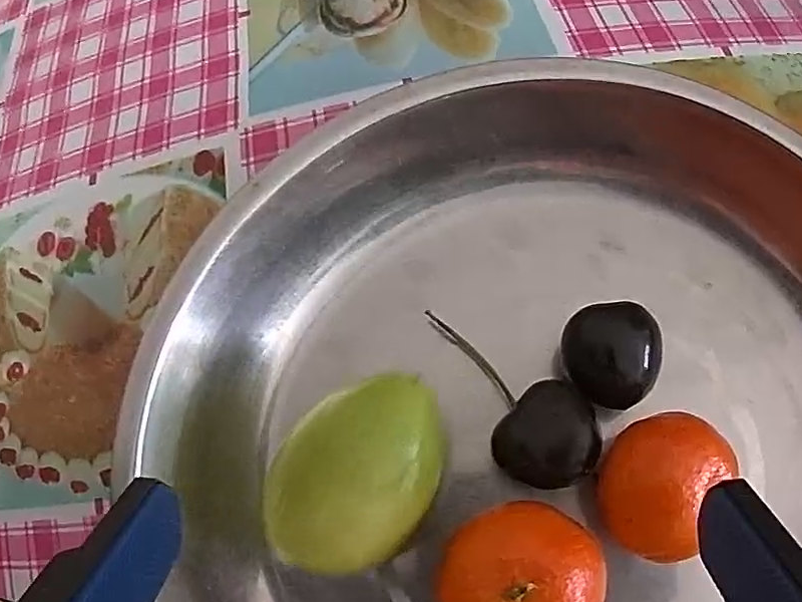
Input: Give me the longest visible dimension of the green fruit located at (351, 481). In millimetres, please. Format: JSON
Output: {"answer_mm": 55}
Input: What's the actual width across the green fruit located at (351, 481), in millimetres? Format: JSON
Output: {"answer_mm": 39}
